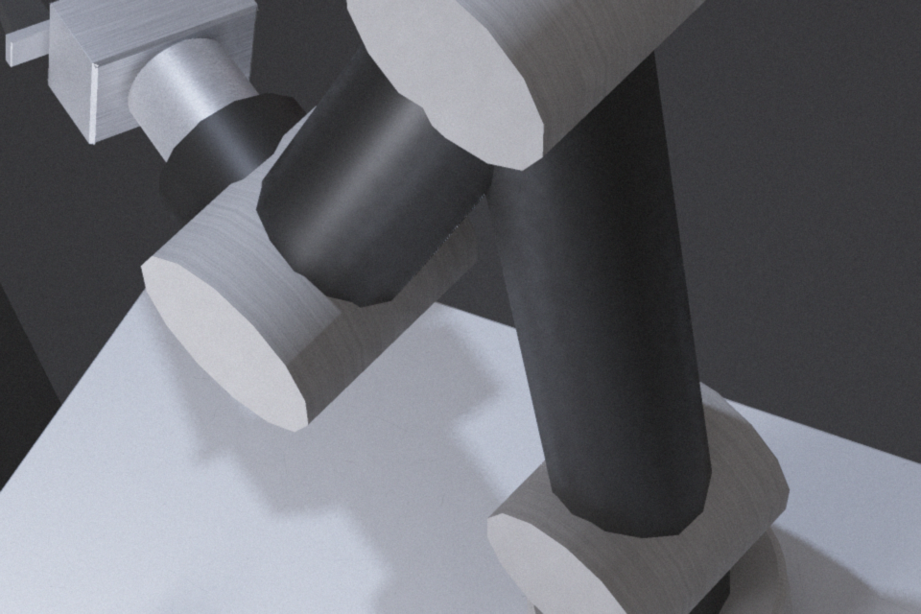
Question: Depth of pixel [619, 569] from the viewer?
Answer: 137 cm

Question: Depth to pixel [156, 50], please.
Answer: 133 cm

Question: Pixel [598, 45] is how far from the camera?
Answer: 107 cm

